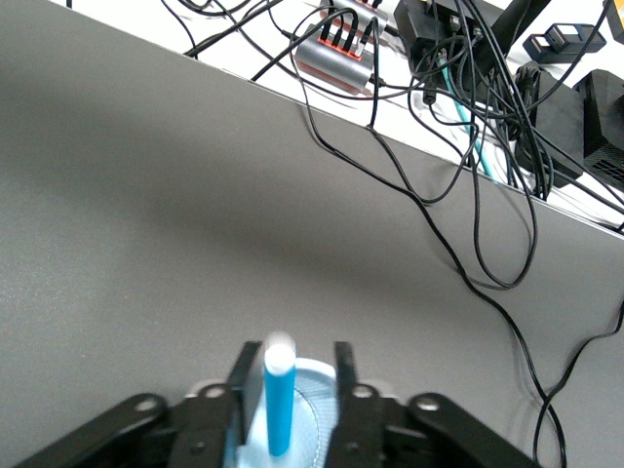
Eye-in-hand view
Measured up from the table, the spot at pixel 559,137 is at 26 mm.
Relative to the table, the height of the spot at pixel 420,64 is 15 mm.
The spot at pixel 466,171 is 0 mm above the table.
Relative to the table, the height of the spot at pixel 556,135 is 27 mm.
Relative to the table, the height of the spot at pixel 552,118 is 27 mm.
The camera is 303 mm above the table.
